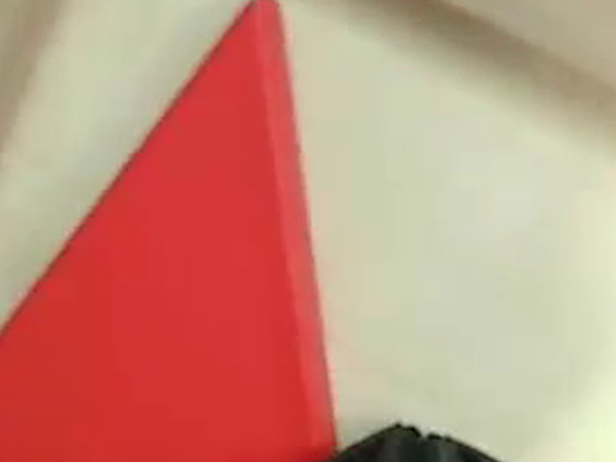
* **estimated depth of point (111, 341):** 114 mm.
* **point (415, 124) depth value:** 113 mm.
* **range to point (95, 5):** 119 mm.
